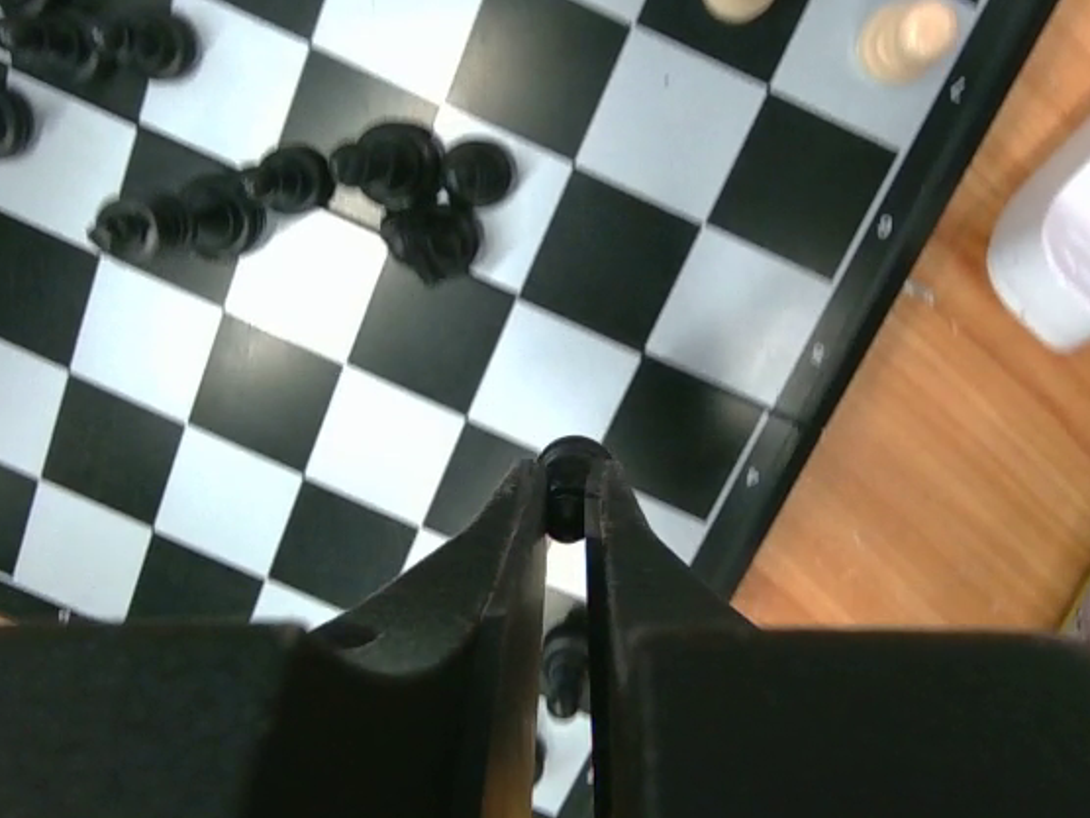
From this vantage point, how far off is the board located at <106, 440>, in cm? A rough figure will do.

The camera is 21 centimeters from the board located at <106, 440>.

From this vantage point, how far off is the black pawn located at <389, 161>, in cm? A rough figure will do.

The camera is 18 centimeters from the black pawn located at <389, 161>.

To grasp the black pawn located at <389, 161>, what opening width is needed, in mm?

About 25 millimeters across.

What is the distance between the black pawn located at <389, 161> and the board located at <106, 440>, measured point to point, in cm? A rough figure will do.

It's about 10 centimeters.

